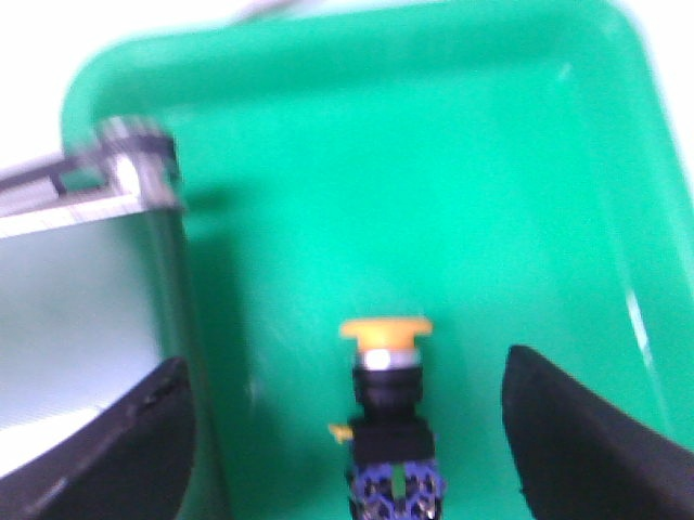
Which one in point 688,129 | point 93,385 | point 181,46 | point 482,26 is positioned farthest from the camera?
point 688,129

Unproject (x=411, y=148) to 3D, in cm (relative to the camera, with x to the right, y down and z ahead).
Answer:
(3.4, -4.9, 26.4)

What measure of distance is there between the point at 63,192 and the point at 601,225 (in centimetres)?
23.6

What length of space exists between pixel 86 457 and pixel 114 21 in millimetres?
245

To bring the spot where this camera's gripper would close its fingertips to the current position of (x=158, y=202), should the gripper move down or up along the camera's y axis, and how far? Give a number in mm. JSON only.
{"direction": "up", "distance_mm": 47}

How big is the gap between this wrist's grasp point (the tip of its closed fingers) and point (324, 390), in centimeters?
12.4

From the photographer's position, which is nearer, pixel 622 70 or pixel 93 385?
pixel 93 385

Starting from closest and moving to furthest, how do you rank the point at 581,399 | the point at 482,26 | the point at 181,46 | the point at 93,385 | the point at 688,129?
the point at 581,399 < the point at 93,385 < the point at 181,46 < the point at 482,26 < the point at 688,129

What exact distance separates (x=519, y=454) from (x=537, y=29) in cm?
21.8

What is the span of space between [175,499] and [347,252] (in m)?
0.159

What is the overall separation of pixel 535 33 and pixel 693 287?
5.41 inches

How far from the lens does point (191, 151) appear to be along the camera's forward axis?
0.250 metres

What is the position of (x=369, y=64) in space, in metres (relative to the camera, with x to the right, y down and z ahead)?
(0.012, -0.087, 0.255)

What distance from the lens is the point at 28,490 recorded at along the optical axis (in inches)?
2.70

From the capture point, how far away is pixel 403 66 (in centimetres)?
26.0

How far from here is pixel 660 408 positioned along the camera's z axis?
0.809 ft

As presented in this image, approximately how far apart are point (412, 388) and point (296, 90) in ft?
0.485

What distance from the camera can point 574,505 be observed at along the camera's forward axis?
0.085m

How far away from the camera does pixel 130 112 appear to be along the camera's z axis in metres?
0.234

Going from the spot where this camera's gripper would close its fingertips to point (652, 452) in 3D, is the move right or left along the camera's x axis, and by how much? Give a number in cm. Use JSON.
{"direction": "right", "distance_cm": 3.9}

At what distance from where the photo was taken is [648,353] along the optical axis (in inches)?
9.87

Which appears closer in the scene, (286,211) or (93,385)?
(93,385)

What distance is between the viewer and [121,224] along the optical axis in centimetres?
17.6

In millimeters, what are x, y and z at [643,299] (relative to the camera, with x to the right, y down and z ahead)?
(141, 25, 253)

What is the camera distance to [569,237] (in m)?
0.261

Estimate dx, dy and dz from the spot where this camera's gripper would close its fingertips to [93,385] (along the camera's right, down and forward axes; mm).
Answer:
(-80, 11, 50)

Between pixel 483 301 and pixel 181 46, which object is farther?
pixel 483 301
